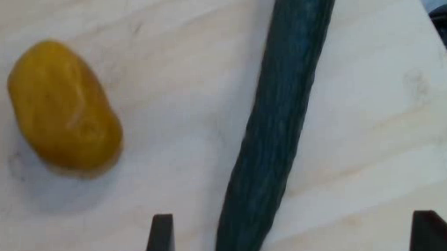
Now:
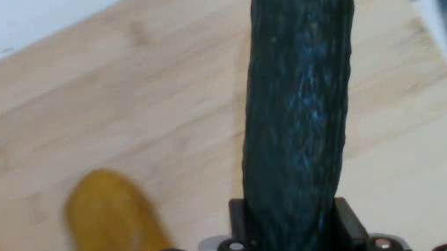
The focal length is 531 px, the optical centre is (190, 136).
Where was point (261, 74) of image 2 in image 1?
moved
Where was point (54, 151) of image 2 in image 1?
[6, 33]
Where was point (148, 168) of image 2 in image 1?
[100, 52]
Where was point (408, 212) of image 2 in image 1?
[353, 94]
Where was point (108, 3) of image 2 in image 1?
out of view
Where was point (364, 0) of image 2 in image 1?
out of view
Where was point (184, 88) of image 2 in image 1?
out of view
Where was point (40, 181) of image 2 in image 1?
out of view
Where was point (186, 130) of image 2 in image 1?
[141, 16]
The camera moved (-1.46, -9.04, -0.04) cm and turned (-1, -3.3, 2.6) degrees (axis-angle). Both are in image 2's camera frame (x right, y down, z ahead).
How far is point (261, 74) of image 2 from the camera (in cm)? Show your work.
Match in image 1: it moved, so can't triangulate
Depth by eye ≈ 15.9 cm
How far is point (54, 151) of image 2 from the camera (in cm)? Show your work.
Match in image 1: (6, 33)
Lens distortion: small
With the camera's turn undone = (6, 33) rotated by (1, 3.3, -2.6) degrees = (34, 33)
Disparity in y = 33 - 151 = -118 px
Pixels from centre = 33 - 136 = -103 px
Depth = (focal length × move down - pixels from centre × move ahead) / disparity = (531 × (-9.04) - (-103) × (-0.04)) / (-118) = (-4800.24 - 4.12) / (-118) = -4804.36 / (-118) = 40.7 cm
